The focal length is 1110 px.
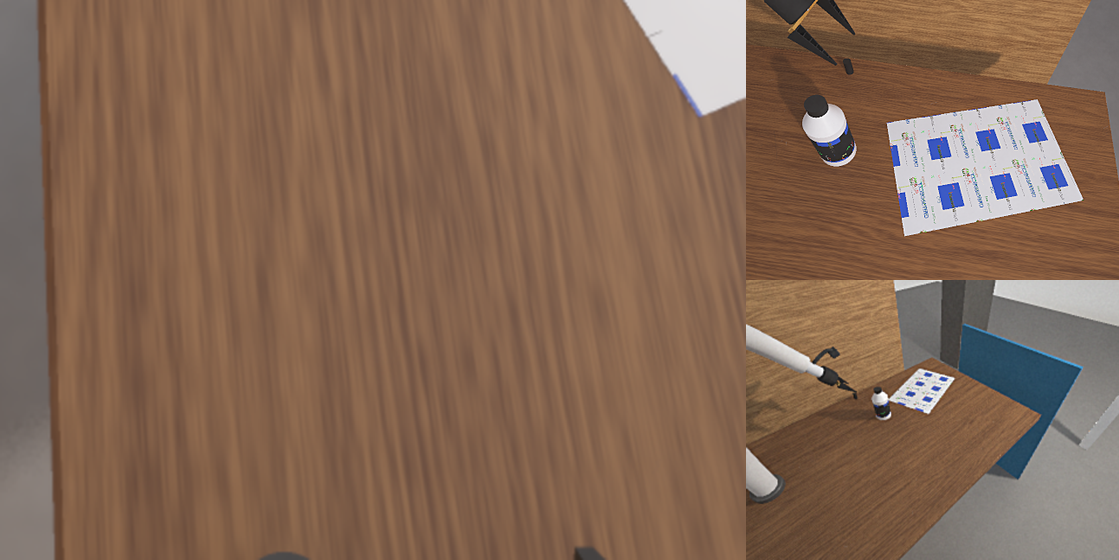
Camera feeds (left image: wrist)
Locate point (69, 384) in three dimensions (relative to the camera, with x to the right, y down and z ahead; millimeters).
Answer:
(-60, 20, 215)

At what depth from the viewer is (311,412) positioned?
0.221 meters

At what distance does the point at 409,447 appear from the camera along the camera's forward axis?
222 mm

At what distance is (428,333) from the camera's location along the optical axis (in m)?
0.231

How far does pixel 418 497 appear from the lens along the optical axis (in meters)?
0.219

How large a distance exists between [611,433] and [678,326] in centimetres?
2.9

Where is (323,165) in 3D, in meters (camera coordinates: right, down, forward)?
(-0.011, -0.025, 0.242)

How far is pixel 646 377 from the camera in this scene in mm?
236

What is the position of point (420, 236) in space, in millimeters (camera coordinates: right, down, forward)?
(10, -9, 239)

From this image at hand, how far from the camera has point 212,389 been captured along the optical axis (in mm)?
220

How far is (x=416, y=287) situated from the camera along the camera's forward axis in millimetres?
235

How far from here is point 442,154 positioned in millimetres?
247

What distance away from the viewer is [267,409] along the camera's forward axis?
0.220 metres
